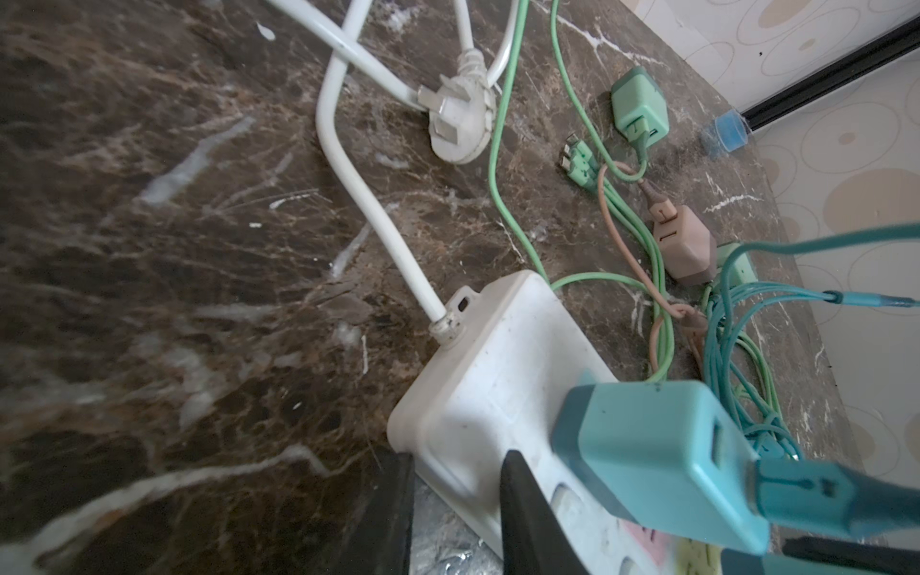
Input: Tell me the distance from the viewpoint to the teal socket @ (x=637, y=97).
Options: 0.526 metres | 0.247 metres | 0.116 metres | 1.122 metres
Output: 0.247 metres
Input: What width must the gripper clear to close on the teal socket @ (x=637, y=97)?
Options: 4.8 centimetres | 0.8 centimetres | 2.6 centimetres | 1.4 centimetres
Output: 4.8 centimetres
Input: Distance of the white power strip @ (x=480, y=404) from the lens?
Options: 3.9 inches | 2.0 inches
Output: 3.9 inches
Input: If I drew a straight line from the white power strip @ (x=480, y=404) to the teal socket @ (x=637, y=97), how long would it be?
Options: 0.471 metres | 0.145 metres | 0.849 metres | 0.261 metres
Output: 0.261 metres
